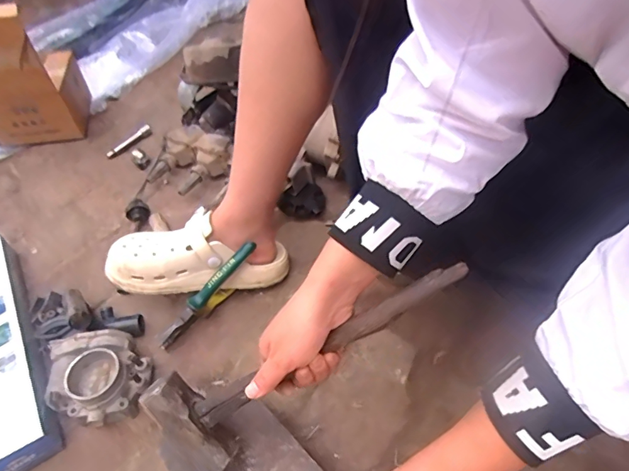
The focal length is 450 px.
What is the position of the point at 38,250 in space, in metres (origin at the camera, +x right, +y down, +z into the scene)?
(-0.465, 0.025, 0.763)

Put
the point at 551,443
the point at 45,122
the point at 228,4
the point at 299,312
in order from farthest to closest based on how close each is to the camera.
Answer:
the point at 228,4 → the point at 45,122 → the point at 299,312 → the point at 551,443

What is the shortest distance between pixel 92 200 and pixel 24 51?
0.898 feet

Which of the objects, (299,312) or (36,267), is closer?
(299,312)

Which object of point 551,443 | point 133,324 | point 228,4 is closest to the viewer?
point 551,443

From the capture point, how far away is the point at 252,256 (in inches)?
25.75

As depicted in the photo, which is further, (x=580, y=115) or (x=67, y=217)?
(x=67, y=217)

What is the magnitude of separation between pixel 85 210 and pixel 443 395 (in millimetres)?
679

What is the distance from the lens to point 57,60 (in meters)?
0.927

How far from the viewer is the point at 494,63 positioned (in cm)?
33.0

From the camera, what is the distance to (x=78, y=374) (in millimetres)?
567

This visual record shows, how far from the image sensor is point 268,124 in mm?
519

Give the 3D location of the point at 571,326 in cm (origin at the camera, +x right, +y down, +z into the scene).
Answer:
(17.8, 6.3, 31.4)

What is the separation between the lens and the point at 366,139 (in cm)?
38.9

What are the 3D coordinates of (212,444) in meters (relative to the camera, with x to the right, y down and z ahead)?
(-0.101, 0.208, 0.452)

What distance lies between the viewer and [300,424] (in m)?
0.571

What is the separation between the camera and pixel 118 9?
122.4 cm

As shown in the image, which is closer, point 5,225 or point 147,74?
point 5,225

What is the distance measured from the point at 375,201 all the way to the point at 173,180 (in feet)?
1.932

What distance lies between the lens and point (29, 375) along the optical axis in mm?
575

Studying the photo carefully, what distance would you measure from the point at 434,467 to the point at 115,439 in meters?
0.402

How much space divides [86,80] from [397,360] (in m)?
0.923

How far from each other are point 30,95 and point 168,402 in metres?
0.743
